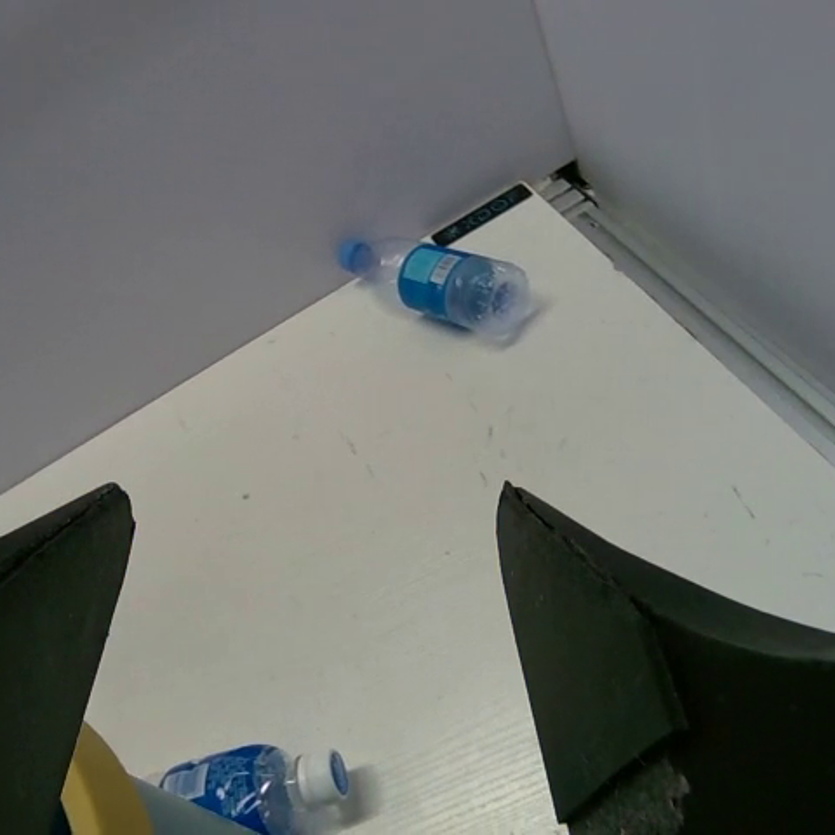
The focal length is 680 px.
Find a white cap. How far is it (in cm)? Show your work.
Position in the image: (319, 773)
Edges: (298, 782), (346, 774)
Size in the image = sqrt((346 - 298)^2 + (782 - 774)^2) = 49 px
Physical size ≈ 2.9 cm
Distance = focal length * physical size / size in the image = 680 * 2.9 / 49 = 40.2 cm
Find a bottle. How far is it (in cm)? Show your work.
Position in the image: (470, 291)
Edges: (423, 314), (446, 248)
Size in the image = sqrt((446 - 423)^2 + (314 - 248)^2) = 70 px
Physical size ≈ 6.1 cm
Distance = focal length * physical size / size in the image = 680 * 6.1 / 70 = 59.3 cm
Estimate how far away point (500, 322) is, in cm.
59.3
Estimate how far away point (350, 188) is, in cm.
68.3
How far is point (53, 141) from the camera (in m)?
0.591
